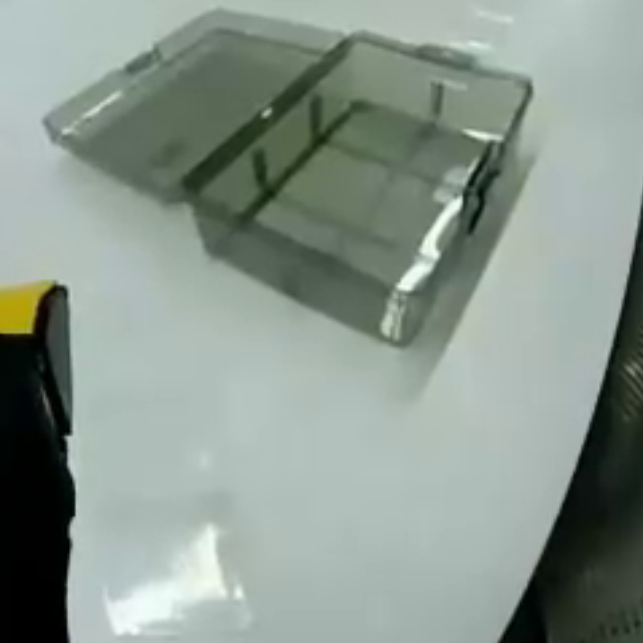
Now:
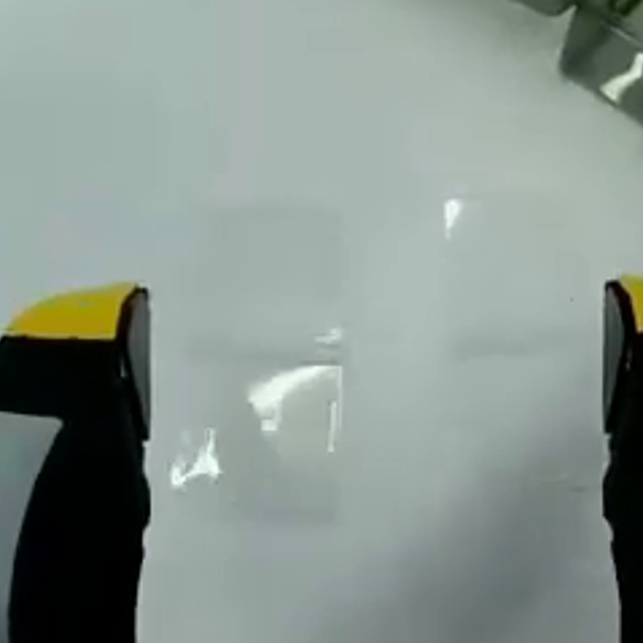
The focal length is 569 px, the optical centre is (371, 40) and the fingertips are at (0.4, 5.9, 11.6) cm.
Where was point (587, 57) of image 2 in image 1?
[228, 240]
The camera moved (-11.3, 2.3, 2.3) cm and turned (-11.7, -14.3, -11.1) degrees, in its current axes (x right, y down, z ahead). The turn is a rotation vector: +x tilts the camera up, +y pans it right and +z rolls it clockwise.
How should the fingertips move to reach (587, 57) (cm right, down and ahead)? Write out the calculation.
Match in image 1: (228, 240)
Lens distortion: too large to triangulate
Estimated depth ≈ 23.9 cm
Right of the camera ≈ 9.6 cm
Down from the camera ≈ 0.8 cm
From the fingertips = (right, down, depth) − fingertips = (9.6, 0.8, 23.9) − (0.4, 5.9, 11.6) = (9.2, -5.1, 12.3) cm
Would the fingertips close on that exact spot? no
